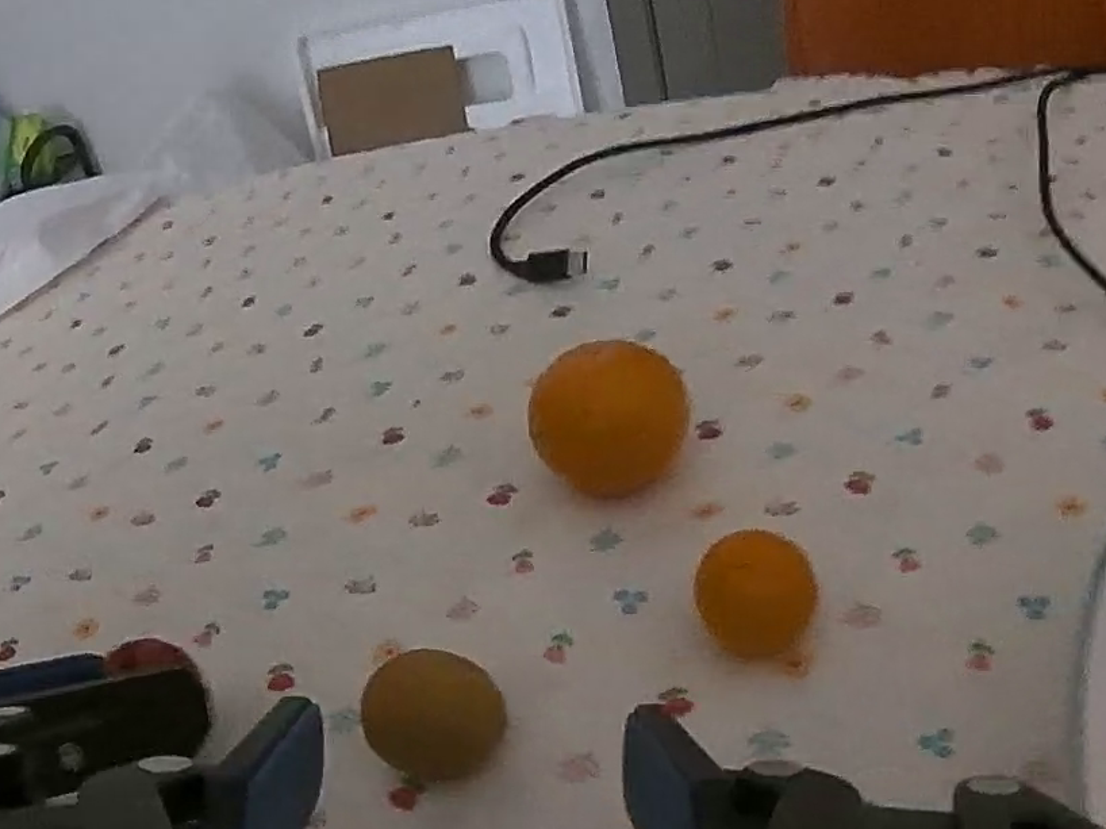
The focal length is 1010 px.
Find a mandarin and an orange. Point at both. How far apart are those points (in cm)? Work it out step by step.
Mandarin: pixel (753, 594), depth: about 19.0 cm
Orange: pixel (607, 418), depth: about 22.9 cm
Gap across the image: about 4.3 cm
Depth gap = 22.9 - 19.0 = 3.9 cm
Distance = sqrt(gap across the image^2 + depth gap^2) = sqrt(4.3^2 + 3.9^2) = 5.8 cm
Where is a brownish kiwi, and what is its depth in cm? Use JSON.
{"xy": [434, 713], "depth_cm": 18.4}
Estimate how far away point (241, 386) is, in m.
0.331
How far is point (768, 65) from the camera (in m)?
1.526
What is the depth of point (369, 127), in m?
1.631
